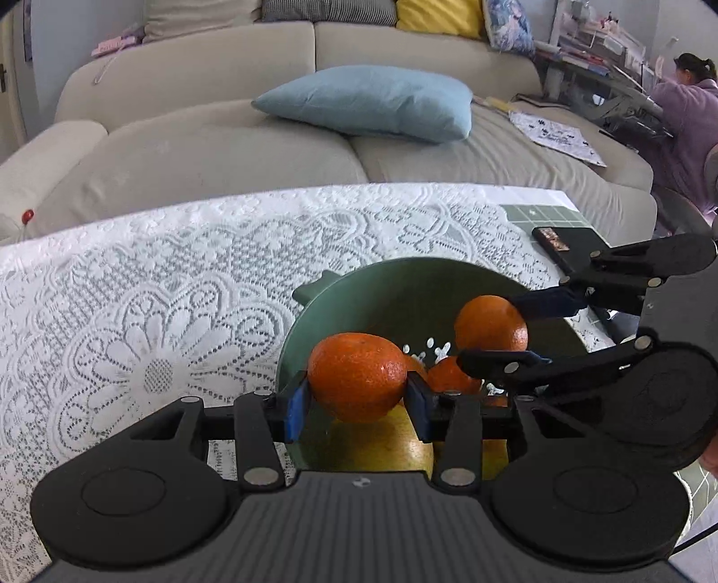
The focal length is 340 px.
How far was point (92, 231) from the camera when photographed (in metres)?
0.369

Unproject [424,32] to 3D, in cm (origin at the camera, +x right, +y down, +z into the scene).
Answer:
(23.5, -97.7, 92.1)

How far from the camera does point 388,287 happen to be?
0.761 ft

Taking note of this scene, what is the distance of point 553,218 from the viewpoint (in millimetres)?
479

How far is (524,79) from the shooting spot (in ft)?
3.519

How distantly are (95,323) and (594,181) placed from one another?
104.6 cm

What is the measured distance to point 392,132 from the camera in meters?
0.603

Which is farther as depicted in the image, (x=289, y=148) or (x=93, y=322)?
(x=289, y=148)

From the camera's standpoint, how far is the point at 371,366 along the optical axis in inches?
5.25

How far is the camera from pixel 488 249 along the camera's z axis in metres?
0.391

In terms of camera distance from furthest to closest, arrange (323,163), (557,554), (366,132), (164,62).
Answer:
(164,62) > (366,132) > (323,163) > (557,554)

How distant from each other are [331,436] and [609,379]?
5.44 inches

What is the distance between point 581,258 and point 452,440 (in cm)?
42.5

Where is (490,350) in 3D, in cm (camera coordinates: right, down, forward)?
(6.7, 2.6, 16.2)

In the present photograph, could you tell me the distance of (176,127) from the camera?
2.058ft

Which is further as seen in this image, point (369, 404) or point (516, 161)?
point (516, 161)

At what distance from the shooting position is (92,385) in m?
0.217

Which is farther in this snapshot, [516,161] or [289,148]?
[516,161]

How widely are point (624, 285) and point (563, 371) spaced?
0.059 meters

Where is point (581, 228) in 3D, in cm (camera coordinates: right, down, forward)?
(35.4, -11.4, 44.4)

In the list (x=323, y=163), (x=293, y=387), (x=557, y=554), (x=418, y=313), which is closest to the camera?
(x=557, y=554)

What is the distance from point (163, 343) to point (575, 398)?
29.7 centimetres

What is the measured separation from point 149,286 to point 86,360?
0.350 feet
